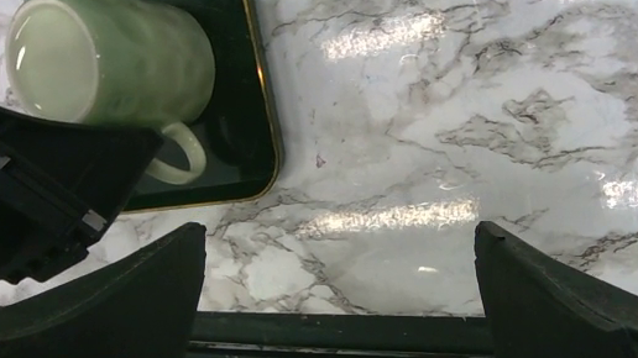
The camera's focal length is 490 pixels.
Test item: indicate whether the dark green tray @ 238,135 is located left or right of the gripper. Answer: left
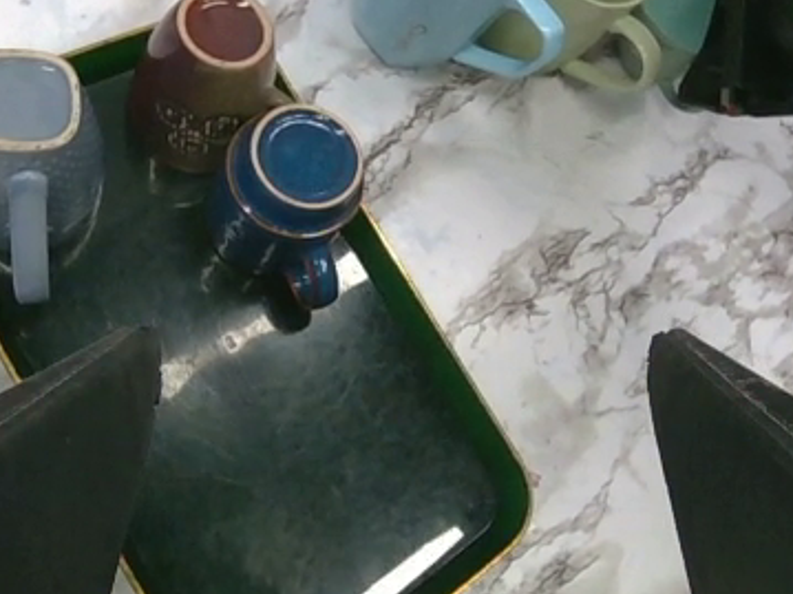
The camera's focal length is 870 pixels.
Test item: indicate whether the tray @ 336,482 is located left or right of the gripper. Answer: left
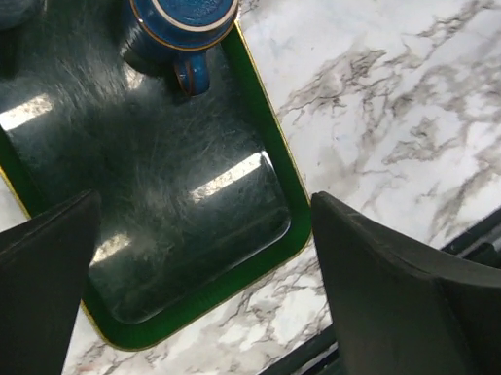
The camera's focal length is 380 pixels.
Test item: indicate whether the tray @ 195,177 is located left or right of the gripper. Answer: left
